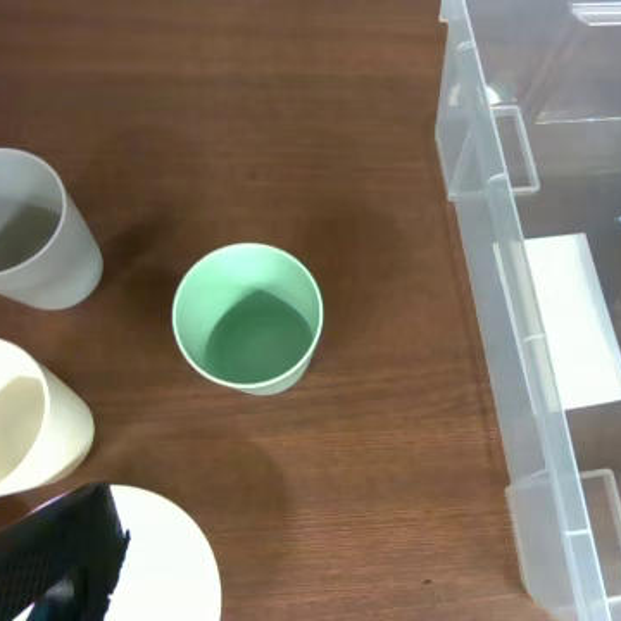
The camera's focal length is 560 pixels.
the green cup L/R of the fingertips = left
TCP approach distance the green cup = 0.250 meters
